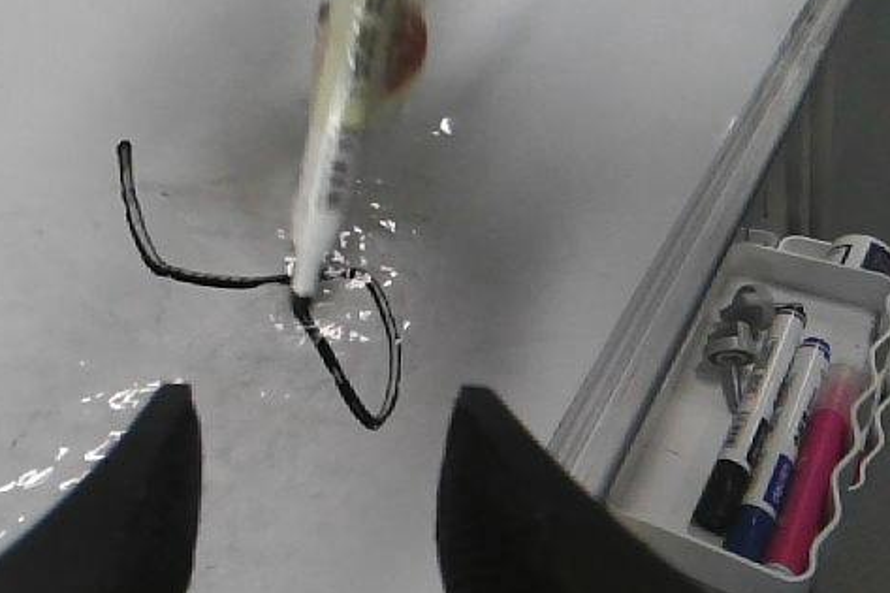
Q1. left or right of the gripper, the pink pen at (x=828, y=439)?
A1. Right

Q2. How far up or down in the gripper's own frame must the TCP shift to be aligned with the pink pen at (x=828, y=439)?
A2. 19.1 cm down

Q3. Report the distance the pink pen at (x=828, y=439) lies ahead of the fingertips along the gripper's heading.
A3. About 26.7 cm

